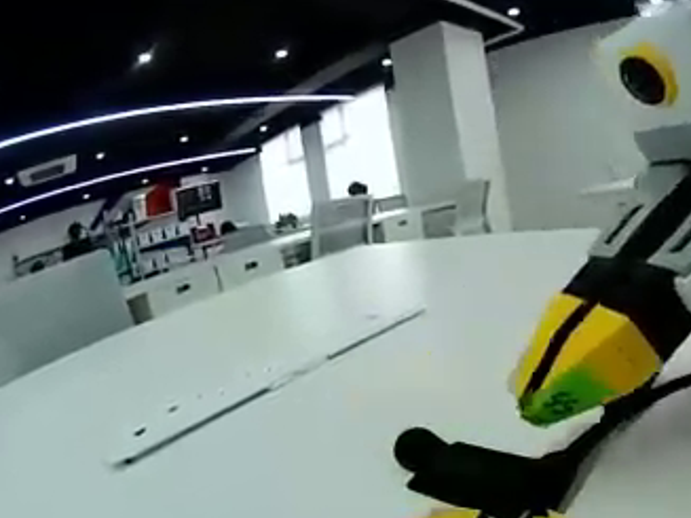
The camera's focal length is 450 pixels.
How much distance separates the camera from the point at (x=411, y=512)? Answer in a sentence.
The camera's distance to the point at (x=411, y=512) comes out to 0.5 ft.
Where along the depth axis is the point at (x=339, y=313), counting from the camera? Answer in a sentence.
Relative to the camera, the point at (x=339, y=313) sits at a depth of 1.6 ft.
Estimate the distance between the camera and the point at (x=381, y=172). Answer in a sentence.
From where the picture was taken, the point at (x=381, y=172) is about 19.7 ft away.
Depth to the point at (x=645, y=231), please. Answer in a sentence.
The picture puts the point at (x=645, y=231) at a depth of 0.5 ft.
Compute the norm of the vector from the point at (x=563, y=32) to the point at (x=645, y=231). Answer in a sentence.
The point at (x=563, y=32) and the point at (x=645, y=231) are 18.3 ft apart.
